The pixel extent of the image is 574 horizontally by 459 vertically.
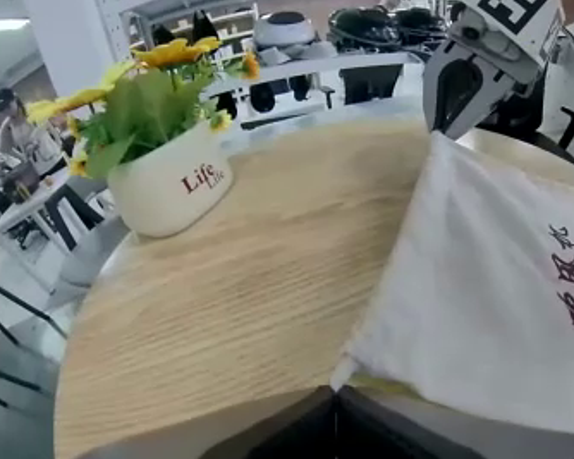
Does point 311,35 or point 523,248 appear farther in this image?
point 311,35

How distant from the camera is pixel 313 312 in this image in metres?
0.154

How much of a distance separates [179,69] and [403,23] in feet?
5.283

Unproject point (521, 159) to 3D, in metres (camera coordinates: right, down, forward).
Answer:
(0.286, -0.098, 0.243)

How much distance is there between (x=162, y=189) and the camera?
22.9cm

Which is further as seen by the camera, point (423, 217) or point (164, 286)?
point (164, 286)

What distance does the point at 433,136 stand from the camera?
0.257 metres

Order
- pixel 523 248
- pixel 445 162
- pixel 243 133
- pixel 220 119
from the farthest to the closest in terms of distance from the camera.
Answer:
pixel 243 133
pixel 220 119
pixel 445 162
pixel 523 248

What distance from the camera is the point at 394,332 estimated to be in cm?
12.2

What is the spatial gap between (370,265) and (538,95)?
55.83 inches

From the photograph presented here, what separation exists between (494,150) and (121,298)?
0.438m

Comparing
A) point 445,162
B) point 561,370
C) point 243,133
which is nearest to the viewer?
point 561,370

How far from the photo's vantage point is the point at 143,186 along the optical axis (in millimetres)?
223

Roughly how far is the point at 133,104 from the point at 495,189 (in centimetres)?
32.3

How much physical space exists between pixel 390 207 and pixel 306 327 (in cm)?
13.2

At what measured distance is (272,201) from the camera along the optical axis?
25.9cm

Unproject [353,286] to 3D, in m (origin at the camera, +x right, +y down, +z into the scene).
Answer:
(0.043, 0.037, 0.162)

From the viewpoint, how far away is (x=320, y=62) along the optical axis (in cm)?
109.1

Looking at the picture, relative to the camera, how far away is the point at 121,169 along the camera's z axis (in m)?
0.214

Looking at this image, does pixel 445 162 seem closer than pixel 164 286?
No

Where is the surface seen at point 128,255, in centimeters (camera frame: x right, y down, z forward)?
(-15.9, 2.3, 24.6)

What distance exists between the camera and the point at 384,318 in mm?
129

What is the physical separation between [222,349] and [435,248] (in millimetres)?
152
